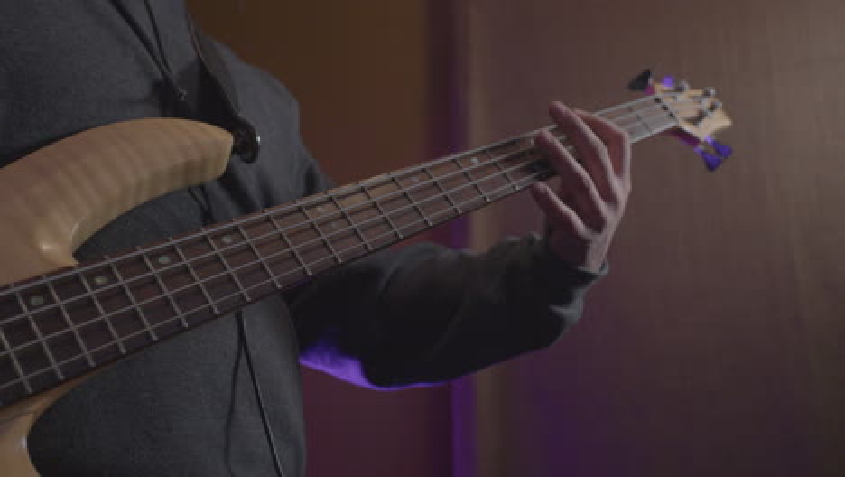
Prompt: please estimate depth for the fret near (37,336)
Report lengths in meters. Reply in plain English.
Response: Estimated at 0.385 m.

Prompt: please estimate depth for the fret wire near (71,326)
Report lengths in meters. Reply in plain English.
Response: Estimated at 0.396 m.

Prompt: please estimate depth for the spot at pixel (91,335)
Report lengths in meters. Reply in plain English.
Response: Estimated at 0.399 m.

